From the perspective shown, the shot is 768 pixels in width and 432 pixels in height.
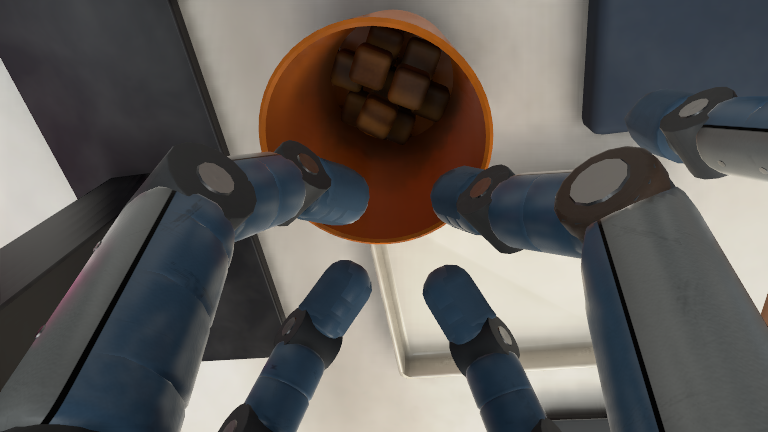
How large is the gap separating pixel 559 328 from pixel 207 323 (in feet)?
1.27

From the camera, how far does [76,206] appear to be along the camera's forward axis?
11.78 inches

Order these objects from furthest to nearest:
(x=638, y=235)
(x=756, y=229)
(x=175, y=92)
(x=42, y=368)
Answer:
(x=756, y=229), (x=175, y=92), (x=638, y=235), (x=42, y=368)

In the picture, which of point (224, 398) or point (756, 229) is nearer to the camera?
point (756, 229)

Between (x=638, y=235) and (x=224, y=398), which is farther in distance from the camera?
(x=224, y=398)

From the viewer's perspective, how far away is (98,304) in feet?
0.20

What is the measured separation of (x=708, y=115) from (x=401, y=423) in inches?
18.00

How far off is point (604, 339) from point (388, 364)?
1.315ft

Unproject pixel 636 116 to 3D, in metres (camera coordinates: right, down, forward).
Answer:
(0.089, -0.035, 0.151)

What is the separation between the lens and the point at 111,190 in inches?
12.52

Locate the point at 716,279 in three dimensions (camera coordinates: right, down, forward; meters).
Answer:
(0.049, 0.009, 0.064)

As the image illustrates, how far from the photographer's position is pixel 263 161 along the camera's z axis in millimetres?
114

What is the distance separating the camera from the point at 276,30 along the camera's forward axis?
296 millimetres

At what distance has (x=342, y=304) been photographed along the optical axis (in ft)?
0.55

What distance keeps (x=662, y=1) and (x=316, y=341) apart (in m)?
0.26

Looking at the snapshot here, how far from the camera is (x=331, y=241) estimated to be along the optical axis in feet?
1.24

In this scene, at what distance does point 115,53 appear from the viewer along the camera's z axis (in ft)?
0.98

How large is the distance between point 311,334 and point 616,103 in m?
0.24

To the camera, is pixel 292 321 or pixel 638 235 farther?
pixel 292 321

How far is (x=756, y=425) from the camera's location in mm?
47

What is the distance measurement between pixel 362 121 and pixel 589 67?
0.495ft

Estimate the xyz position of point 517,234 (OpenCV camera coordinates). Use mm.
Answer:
(35, 5, 112)

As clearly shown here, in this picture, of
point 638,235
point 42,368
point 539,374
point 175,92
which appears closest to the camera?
point 42,368
